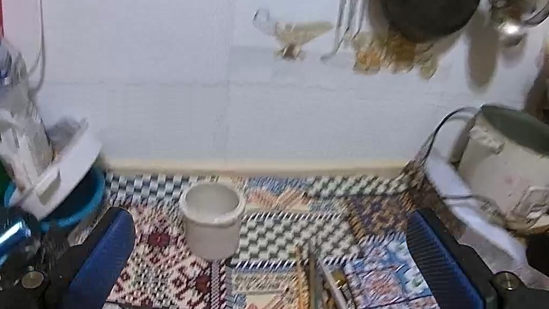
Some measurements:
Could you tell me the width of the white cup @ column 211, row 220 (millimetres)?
81mm or so.
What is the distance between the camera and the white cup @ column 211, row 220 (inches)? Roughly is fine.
The camera is 16in from the white cup @ column 211, row 220.
